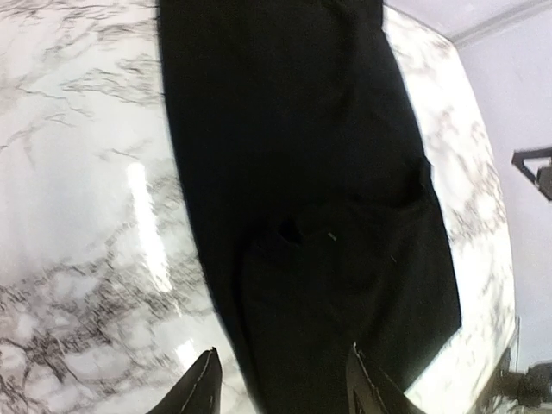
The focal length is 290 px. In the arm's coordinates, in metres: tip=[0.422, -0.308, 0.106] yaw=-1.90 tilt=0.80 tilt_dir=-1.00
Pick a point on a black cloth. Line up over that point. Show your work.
Black cloth: pixel (291, 118)
Going straight down, the gripper lands at: (205, 319)
Error right in the image ≈ 0.061 m
Error up in the image ≈ 0.143 m
Image right, in the arm's axes = (cos(yaw), sin(yaw)) = (cos(-1.90), sin(-1.90)) = (-0.323, -0.946)
Image up, in the arm's axes = (-sin(yaw), cos(yaw)) = (0.946, -0.323)
Move = error right * image right + error up * image up = 0.061 * (-0.323, -0.946) + 0.143 * (0.946, -0.323) = (0.116, -0.104) m
Target = tip + move = (0.422, -0.308) + (0.116, -0.104) = (0.538, -0.412) m
Distance to move = sqrt(0.116^2 + (-0.104)^2) = 0.156 m
Lined up already (within 0.02 m)? 0.156 >= 0.02, so no
